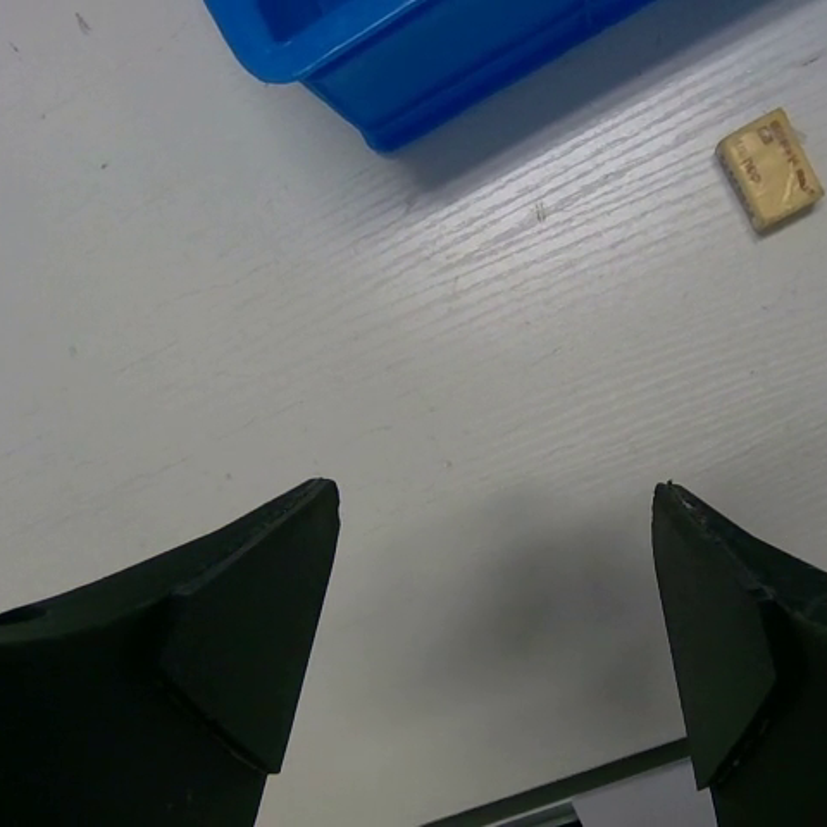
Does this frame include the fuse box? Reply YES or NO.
NO
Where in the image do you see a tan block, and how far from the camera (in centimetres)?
[771, 169], 22.0 cm
